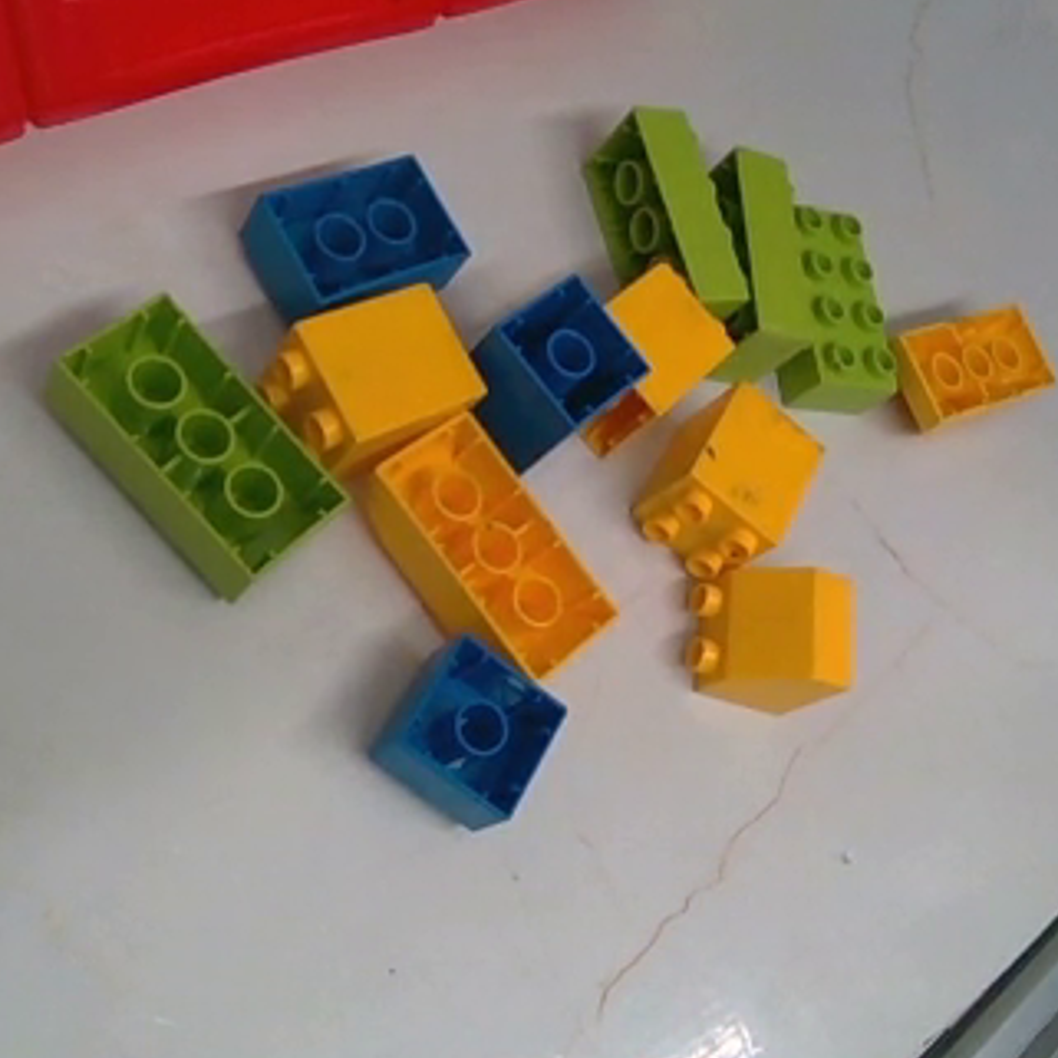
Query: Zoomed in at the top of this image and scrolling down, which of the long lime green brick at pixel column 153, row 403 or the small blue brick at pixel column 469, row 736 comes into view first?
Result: the long lime green brick
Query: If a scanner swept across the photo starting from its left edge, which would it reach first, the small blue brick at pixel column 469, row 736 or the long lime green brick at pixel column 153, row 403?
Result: the long lime green brick
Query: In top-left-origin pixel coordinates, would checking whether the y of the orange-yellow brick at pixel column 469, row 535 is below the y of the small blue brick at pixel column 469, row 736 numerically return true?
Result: yes
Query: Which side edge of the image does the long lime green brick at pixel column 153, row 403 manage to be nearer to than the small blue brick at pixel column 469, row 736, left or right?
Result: left
